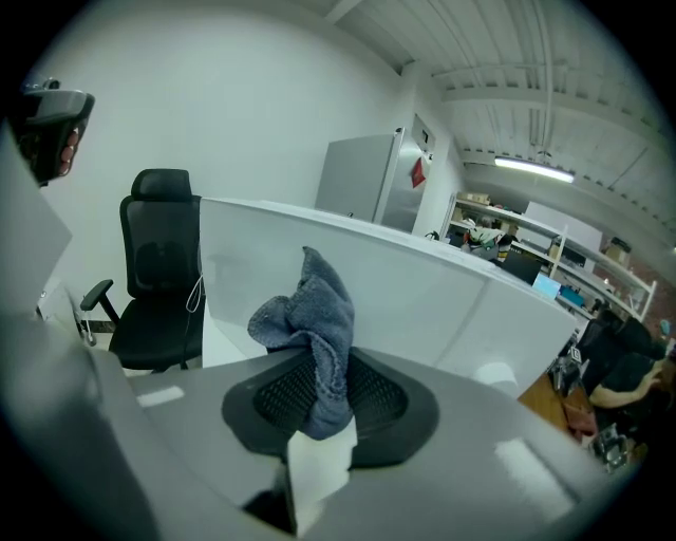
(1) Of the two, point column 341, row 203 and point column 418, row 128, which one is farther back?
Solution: Point column 418, row 128 is further.
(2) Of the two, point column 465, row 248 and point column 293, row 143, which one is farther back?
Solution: Point column 465, row 248 is further.
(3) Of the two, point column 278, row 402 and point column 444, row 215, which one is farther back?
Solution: Point column 444, row 215 is further.
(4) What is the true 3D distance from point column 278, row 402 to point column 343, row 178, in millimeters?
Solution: Looks like 1030mm.
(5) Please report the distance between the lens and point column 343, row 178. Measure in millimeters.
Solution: Point column 343, row 178 sits about 886mm away.
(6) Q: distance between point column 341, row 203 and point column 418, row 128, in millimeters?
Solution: That's roughly 1239mm.
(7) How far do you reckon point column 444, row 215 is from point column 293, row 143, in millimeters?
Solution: It's about 2803mm.
